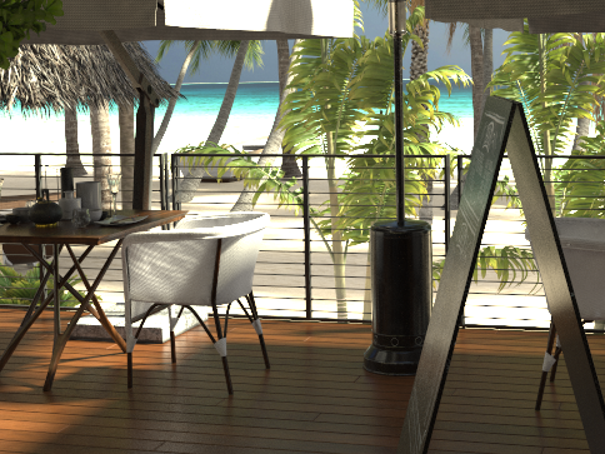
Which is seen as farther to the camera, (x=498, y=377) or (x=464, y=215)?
(x=498, y=377)

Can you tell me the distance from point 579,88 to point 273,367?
278 inches

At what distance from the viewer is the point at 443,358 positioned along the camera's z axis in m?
3.24

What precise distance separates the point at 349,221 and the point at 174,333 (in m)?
5.36

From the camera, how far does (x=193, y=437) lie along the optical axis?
4660 mm

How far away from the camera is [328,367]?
562 centimetres

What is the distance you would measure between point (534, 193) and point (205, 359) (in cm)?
295

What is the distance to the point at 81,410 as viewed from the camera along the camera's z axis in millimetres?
5085

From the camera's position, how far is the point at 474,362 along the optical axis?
18.3ft

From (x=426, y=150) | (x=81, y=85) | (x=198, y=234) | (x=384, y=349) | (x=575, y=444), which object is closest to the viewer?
(x=575, y=444)

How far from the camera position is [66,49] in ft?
60.1

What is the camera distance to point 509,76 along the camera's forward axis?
41.9ft

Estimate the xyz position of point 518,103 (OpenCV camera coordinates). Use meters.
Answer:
(0.60, -0.34, 3.04)

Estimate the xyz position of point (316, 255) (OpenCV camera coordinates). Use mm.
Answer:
(282, 537, 21085)

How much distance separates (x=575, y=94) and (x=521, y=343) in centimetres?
642

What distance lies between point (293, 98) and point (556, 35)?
315cm

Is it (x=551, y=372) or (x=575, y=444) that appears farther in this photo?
(x=551, y=372)

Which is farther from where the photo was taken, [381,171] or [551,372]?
[381,171]

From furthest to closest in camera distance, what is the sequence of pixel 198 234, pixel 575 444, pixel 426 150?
1. pixel 426 150
2. pixel 198 234
3. pixel 575 444

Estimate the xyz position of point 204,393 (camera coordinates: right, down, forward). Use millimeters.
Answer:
(-447, 766, 5266)

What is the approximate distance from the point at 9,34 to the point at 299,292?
52.2 ft

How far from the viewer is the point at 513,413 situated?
15.6 feet

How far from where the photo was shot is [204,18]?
4.44 m
